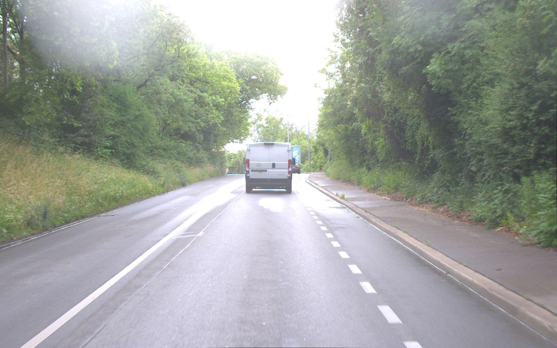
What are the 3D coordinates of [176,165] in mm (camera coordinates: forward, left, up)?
(61467, 6211, 296)

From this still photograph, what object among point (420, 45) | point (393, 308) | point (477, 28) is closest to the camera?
point (393, 308)

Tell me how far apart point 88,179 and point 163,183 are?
15.8 metres

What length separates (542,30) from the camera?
17672 millimetres

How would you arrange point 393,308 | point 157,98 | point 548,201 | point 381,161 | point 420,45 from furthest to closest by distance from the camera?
point 157,98 → point 381,161 → point 420,45 → point 548,201 → point 393,308

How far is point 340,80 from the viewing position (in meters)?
49.0

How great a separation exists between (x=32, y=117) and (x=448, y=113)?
18.7 metres

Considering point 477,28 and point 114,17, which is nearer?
point 477,28

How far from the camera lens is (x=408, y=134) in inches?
1293

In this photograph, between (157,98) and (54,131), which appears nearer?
(54,131)

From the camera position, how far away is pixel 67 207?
2628 centimetres

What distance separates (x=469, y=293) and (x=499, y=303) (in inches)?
44.0

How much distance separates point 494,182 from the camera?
72.3ft

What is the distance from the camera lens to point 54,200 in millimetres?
26238

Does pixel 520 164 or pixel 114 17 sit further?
pixel 114 17

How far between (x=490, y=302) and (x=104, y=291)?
14.6ft

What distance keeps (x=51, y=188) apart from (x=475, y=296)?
1829 centimetres

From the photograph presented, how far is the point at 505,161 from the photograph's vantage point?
64.4ft

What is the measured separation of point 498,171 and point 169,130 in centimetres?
4880

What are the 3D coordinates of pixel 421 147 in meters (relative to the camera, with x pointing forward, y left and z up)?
(31.88, -4.66, 0.72)

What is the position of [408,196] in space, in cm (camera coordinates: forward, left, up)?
(3261, -432, -86)

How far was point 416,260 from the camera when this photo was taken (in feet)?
50.0

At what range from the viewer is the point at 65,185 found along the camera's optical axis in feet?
96.5
